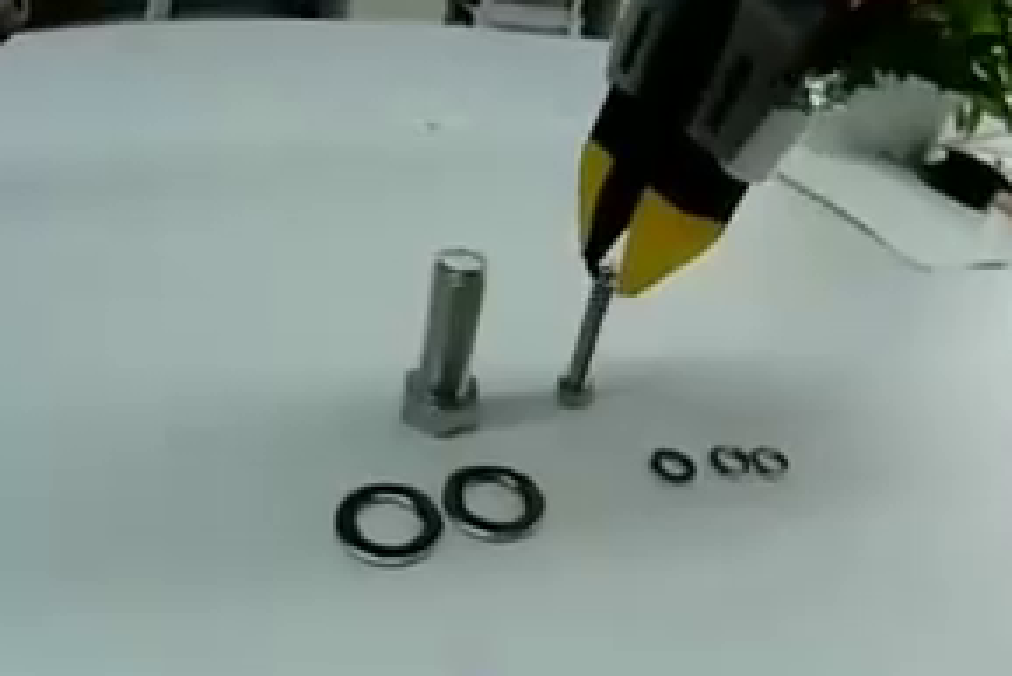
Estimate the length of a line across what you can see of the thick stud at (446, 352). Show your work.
Physical span ≈ 7.1 cm
Edge pixels: (435, 433), (461, 249)
Span in the image = √((461 - 435)² + (433 - 249)²) = 186 px
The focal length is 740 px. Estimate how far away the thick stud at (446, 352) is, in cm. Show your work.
Distance = focal length × physical span / span in the image = 740 × 7.1 / 186 = 28.2 cm
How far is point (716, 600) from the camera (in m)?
0.23
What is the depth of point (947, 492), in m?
0.28
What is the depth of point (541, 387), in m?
0.32
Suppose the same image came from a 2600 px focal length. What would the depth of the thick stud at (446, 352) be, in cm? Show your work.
Distance = focal length × physical span / span in the image = 2600 × 7.1 / 186 = 99.2 cm
